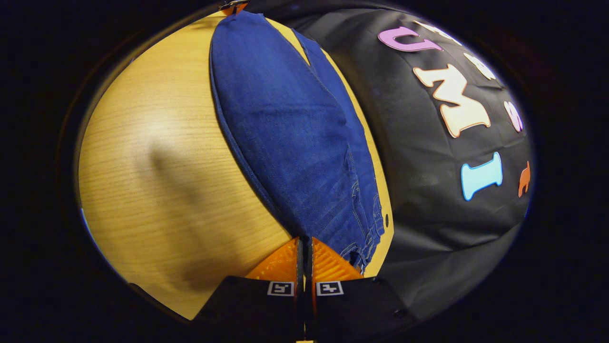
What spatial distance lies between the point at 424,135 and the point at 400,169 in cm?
19.7

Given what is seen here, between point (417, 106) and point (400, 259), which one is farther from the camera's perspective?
point (400, 259)

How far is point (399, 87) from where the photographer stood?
418 mm

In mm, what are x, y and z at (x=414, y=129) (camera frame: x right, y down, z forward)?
(424, -202, 452)

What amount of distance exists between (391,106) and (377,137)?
0.532 feet

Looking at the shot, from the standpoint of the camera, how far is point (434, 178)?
45.2 centimetres

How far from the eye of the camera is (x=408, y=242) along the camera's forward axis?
58.7cm

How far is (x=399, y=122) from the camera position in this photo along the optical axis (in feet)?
1.58

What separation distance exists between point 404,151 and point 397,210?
1.024ft

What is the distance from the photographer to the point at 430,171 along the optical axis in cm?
46.0

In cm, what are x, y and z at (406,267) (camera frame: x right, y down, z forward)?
(56.4, 58.2, 54.8)

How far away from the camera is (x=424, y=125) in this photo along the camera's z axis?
1.375 feet

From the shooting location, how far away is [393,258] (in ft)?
2.12

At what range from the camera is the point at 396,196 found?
59.0 cm

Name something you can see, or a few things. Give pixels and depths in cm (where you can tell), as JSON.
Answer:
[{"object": "black booth cloth", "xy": [428, 157], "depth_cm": 44.8}, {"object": "jeans", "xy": [286, 124]}]

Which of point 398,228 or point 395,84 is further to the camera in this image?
point 398,228

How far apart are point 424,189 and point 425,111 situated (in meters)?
0.36
